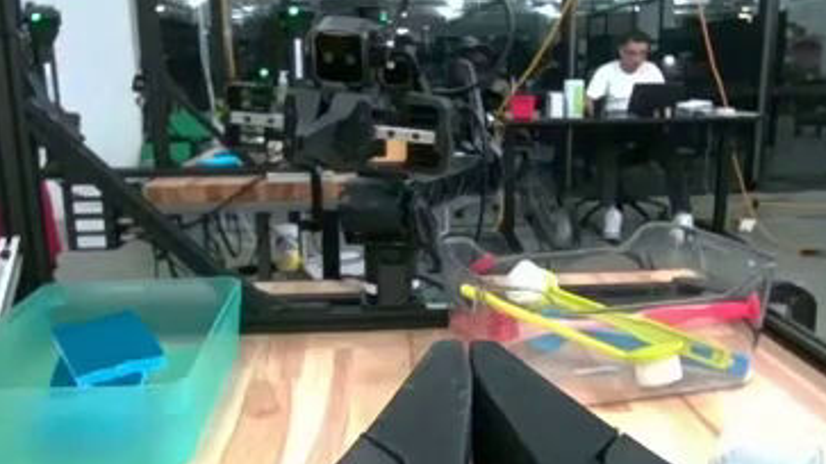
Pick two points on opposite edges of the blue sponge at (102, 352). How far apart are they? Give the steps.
True size ≈ 6.6 cm
Endpoints: (63, 360), (156, 341)
Size in the image = √((156 - 63)² + (360 - 341)²) = 95 px
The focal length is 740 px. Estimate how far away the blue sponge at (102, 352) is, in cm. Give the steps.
Distance from the camera = focal length × true size / size in the image = 740 × 6.6 / 95 = 51.4 cm
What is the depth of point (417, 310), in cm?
75.6
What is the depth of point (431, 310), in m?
0.756
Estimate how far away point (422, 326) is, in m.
0.756
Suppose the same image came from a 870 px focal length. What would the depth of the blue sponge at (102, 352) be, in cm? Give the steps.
Distance from the camera = focal length × true size / size in the image = 870 × 6.6 / 95 = 60.4 cm
